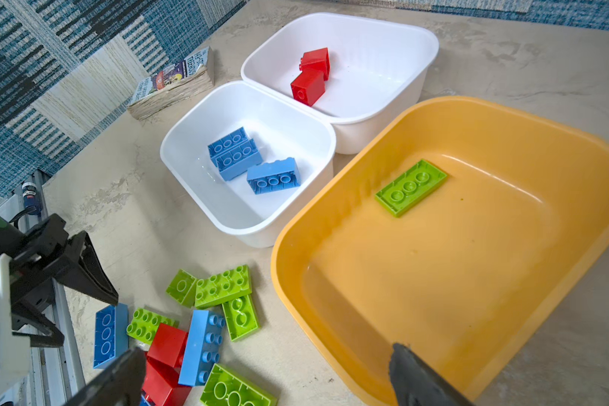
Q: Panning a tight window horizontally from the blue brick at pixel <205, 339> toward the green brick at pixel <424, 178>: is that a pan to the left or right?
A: right
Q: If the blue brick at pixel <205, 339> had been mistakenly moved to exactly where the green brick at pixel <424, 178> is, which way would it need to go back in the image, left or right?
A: left
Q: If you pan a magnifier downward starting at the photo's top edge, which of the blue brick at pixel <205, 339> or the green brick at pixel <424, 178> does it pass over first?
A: the green brick
